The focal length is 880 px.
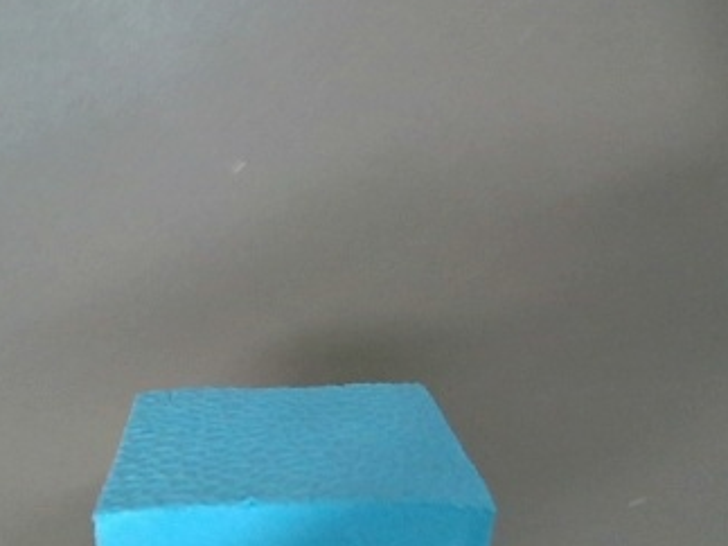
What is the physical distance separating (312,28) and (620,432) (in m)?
0.175

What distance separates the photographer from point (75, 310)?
27.4 centimetres

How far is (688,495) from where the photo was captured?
12.62 inches

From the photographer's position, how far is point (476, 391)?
300 mm

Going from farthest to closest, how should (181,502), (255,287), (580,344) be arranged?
1. (580,344)
2. (255,287)
3. (181,502)

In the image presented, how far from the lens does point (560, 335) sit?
30.1cm

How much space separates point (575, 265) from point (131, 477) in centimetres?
19.3

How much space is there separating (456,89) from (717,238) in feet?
0.349

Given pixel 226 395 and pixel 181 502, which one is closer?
pixel 181 502

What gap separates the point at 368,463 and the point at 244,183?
146 mm

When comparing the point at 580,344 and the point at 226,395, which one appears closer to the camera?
the point at 226,395

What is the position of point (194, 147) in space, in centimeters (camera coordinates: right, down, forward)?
(-5.2, -3.9, 27.0)

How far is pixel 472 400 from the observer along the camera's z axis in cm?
30.1

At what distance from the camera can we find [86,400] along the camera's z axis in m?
0.280

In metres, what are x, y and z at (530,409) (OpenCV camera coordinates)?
(0.058, 0.047, 0.304)

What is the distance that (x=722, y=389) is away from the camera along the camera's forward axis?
0.314 m

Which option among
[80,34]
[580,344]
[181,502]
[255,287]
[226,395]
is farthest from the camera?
[580,344]

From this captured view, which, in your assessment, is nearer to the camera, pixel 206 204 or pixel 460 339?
pixel 206 204

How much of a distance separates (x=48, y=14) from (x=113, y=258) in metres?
0.075

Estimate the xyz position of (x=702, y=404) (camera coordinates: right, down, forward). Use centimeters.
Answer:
(12.1, 4.7, 31.4)

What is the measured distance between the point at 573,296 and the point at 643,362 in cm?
3.6

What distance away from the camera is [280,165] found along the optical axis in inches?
10.84

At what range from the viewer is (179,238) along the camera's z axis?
10.82 inches
